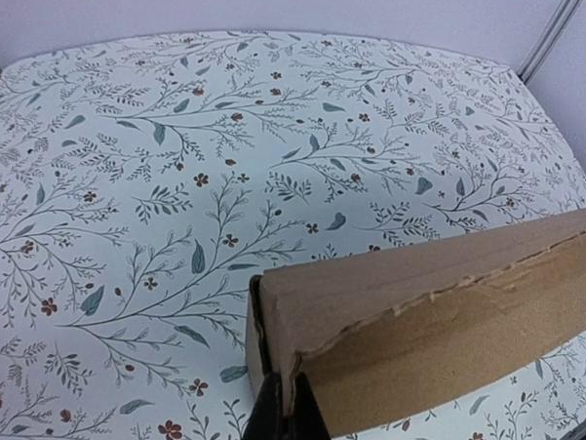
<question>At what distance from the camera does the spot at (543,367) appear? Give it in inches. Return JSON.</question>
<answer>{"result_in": 11.4}</answer>
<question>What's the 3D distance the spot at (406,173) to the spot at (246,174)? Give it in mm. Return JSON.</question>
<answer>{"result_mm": 196}</answer>
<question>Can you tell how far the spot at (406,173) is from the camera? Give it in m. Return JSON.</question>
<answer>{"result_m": 0.396}</answer>
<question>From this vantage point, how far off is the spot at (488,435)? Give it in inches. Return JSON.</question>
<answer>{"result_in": 9.8}</answer>
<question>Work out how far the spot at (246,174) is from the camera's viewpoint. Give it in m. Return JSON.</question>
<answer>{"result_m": 0.359}</answer>
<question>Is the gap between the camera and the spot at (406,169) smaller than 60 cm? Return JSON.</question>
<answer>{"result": true}</answer>
